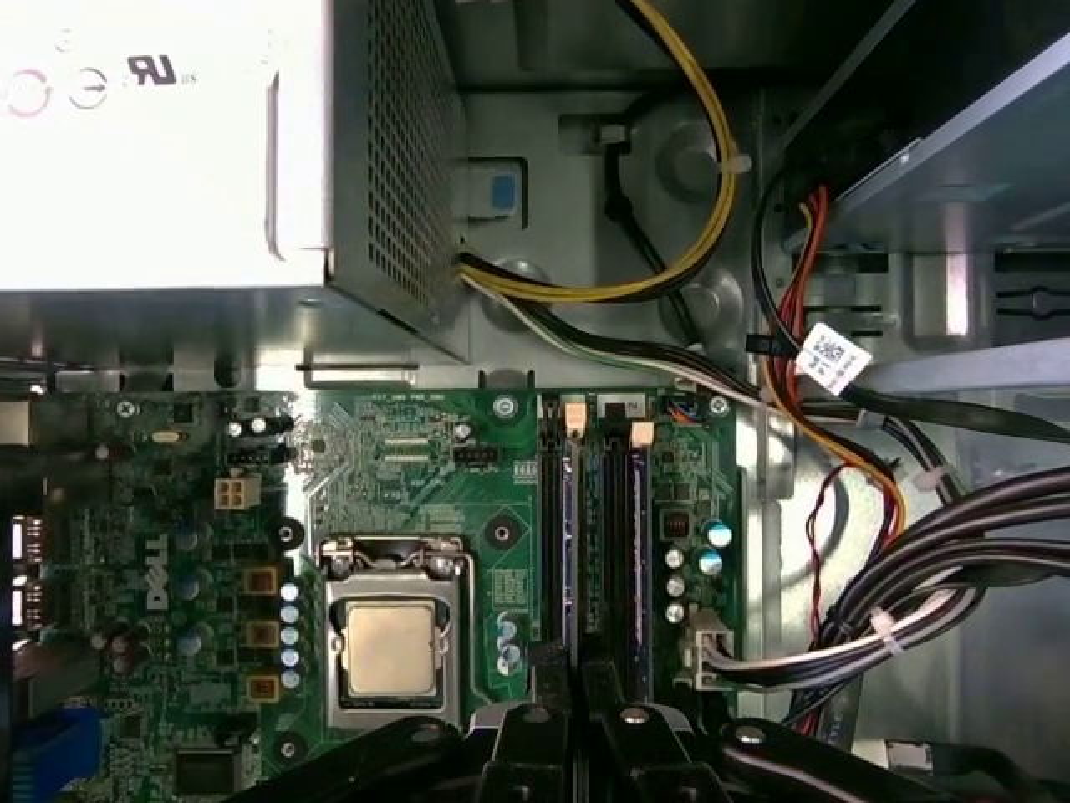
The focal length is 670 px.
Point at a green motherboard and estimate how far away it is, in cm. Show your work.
Location: (291, 572)
Edge pixels: (35, 599), (741, 591)
Span in the image = √((741 - 35)² + (599 - 591)²) = 706 px
Physical span ≈ 24.1 cm
Distance from the camera = focal length × physical span / span in the image = 670 × 24.1 / 706 = 22.9 cm
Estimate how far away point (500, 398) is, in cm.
22.7
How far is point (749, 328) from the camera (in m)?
0.235
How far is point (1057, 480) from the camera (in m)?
0.149
